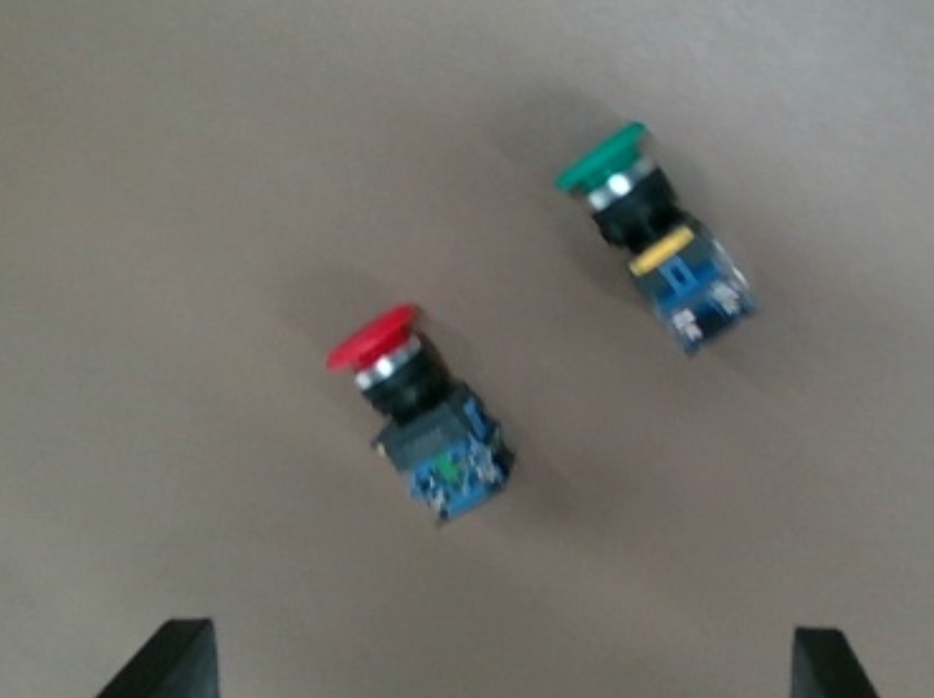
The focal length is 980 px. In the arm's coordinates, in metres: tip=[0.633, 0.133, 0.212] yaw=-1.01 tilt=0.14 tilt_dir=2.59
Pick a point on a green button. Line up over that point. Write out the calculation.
Green button: pixel (654, 241)
Going straight down, the gripper lands at: (615, 350)
Error right in the image ≈ 0.016 m
Error up in the image ≈ 0.046 m
Image right, in the arm's axes = (cos(yaw), sin(yaw)) = (cos(-1.01), sin(-1.01)) = (0.532, -0.847)
Image up, in the arm's axes = (-sin(yaw), cos(yaw)) = (0.847, 0.532)
Move = error right · image right + error up · image up = 0.016 · (0.532, -0.847) + 0.046 · (0.847, 0.532) = (0.047, 0.011) m
Target = tip + move = (0.633, 0.133) + (0.047, 0.011) = (0.680, 0.144) m
Length of the move = √(0.047² + 0.011²) = 0.048 m
Lined up to begin with (within 0.02 m)? 0.048 ≥ 0.02, so no
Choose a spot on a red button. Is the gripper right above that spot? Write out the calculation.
Red button: pixel (418, 413)
Going straight down, the gripper lands at: (615, 350)
Error right in the image ≈ -0.072 m
Error up in the image ≈ -0.020 m
Image right, in the arm's axes = (cos(yaw), sin(yaw)) = (cos(-1.01), sin(-1.01)) = (0.532, -0.847)
Image up, in the arm's axes = (-sin(yaw), cos(yaw)) = (0.847, 0.532)
Move = error right · image right + error up · image up = -0.072 · (0.532, -0.847) + (-0.020) · (0.847, 0.532) = (-0.055, 0.050) m
Target = tip + move = (0.633, 0.133) + (-0.055, 0.050) = (0.578, 0.183) m
Length of the move = √((-0.055)² + 0.050²) = 0.074 m
Lined up (within 0.02 m)? 0.074 ≥ 0.02, so no
